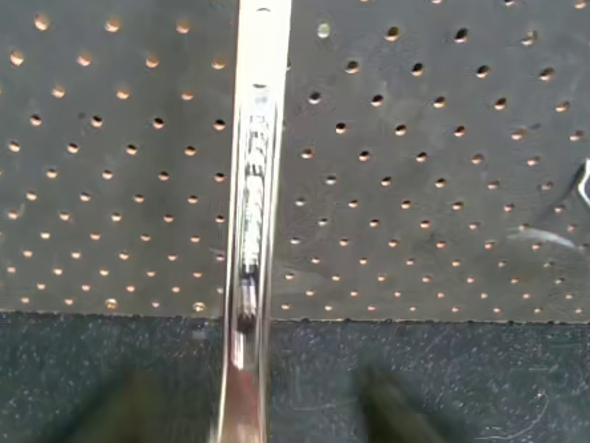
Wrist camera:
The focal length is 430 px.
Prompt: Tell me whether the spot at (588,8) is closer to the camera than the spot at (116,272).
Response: Yes

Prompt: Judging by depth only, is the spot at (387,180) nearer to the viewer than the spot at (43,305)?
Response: Yes

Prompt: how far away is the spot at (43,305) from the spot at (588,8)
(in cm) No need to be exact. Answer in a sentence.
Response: The Euclidean distance from the spot at (588,8) to the spot at (43,305) measures 30 centimetres.

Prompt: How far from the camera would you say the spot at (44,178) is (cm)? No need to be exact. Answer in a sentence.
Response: From where the picture was taken, the spot at (44,178) is about 19 centimetres away.

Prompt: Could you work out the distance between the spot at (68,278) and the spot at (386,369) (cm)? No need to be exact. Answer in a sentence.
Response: The vector from the spot at (68,278) to the spot at (386,369) has a length of 19 centimetres.

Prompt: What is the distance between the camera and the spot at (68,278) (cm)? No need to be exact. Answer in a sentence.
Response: The image puts the spot at (68,278) at a depth of 23 centimetres.

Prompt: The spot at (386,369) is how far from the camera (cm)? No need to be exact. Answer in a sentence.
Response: The camera depth at the spot at (386,369) is 25 centimetres.

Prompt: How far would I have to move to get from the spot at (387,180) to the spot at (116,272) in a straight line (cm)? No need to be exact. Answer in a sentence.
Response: The distance of the spot at (387,180) from the spot at (116,272) is about 15 centimetres.

